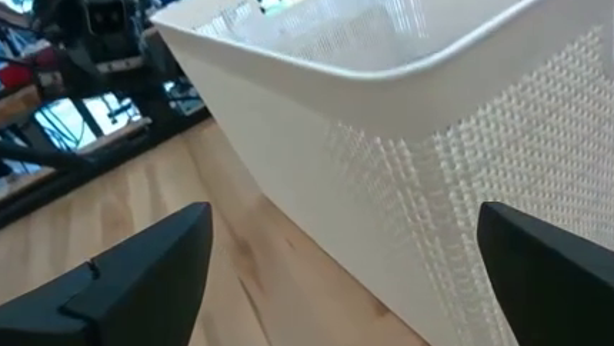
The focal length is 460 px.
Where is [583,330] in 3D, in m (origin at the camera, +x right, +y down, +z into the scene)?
(0.044, 0.025, 0.074)

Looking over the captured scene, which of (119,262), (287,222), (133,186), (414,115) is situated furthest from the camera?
(133,186)

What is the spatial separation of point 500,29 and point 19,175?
2.675 feet

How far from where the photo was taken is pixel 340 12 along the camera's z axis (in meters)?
0.519

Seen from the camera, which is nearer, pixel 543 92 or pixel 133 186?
pixel 543 92

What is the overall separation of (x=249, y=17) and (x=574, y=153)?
35.6cm

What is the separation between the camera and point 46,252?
0.599 meters

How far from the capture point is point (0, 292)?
0.562 m

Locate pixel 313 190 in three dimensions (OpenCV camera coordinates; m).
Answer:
(0.004, 0.011, 0.298)

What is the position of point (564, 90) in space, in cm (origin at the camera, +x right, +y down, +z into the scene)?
(10.3, -3.3, 18.0)

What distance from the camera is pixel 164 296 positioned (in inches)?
3.12

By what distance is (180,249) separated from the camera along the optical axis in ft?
0.279

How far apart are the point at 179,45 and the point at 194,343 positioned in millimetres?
237

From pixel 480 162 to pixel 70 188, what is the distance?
0.720m

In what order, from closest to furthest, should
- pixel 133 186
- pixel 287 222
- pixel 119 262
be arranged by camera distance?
pixel 119 262 < pixel 287 222 < pixel 133 186

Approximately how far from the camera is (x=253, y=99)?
0.271 m

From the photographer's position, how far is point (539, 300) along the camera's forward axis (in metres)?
0.085

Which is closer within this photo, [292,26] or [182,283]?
[182,283]

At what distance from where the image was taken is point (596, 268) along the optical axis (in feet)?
0.235

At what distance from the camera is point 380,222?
0.224 m

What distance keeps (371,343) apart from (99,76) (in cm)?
43.2

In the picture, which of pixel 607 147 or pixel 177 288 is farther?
pixel 607 147

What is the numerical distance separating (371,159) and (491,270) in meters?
0.084
